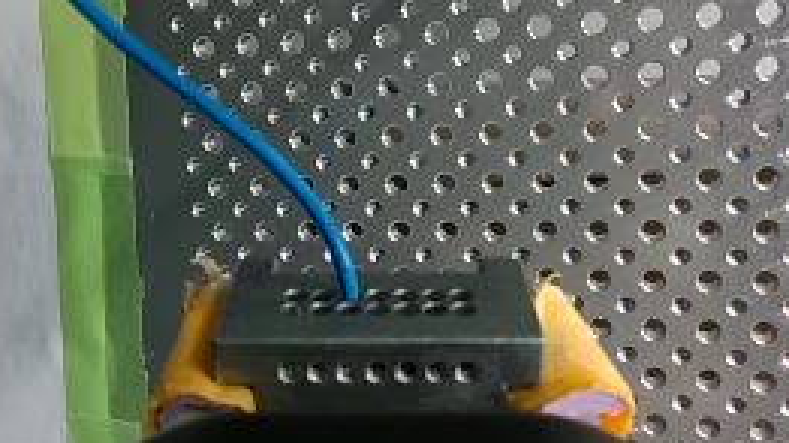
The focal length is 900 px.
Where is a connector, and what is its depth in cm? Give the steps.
Location: (377, 317)
Edge pixels: (218, 336), (540, 336)
Size in the image = 540 - 218 = 322 px
Real size ≈ 3.9 cm
Distance from the camera = focal length × real size / size in the image = 900 × 3.9 / 322 = 10.9 cm
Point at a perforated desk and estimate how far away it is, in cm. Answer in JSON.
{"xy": [700, 182], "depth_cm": 34.5}
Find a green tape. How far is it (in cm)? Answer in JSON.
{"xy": [82, 109], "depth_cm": 40.4}
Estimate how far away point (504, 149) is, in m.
0.359
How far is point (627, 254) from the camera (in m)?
0.359
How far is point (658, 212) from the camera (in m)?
0.349
